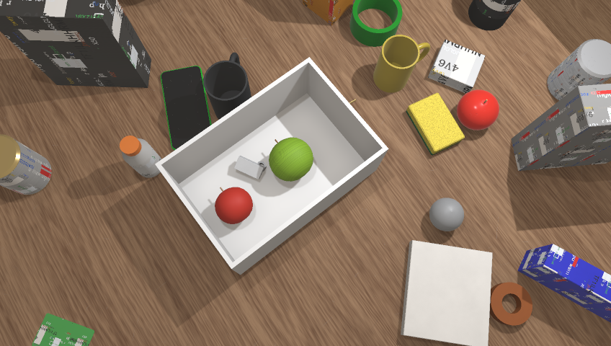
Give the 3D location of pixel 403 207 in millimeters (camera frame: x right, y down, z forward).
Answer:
(173, 60, 856)

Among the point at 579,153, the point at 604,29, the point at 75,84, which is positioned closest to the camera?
the point at 579,153

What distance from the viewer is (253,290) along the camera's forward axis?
812mm

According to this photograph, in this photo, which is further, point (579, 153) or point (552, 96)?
point (552, 96)

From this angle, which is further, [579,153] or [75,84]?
[75,84]

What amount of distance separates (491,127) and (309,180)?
0.352 m

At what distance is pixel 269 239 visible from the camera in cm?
71.6

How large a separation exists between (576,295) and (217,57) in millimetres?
747

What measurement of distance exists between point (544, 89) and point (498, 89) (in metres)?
0.088

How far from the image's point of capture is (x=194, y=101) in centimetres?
89.3

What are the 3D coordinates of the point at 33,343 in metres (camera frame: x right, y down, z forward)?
(-0.437, 0.274, 0.782)

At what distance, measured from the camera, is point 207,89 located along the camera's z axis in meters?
0.788

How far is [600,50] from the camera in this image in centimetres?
82.4

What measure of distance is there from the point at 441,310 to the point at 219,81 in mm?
537

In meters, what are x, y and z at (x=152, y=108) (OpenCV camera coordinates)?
(-0.282, -0.119, 0.897)

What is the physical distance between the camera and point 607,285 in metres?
0.737

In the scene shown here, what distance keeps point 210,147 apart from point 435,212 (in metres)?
0.391

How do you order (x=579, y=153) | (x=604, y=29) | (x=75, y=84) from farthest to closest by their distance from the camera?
(x=604, y=29) → (x=75, y=84) → (x=579, y=153)

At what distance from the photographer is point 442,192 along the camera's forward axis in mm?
865

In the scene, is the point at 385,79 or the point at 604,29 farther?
the point at 604,29

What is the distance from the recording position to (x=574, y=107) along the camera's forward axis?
0.695 m

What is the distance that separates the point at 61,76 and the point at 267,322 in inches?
22.24

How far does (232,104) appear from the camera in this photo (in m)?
0.804
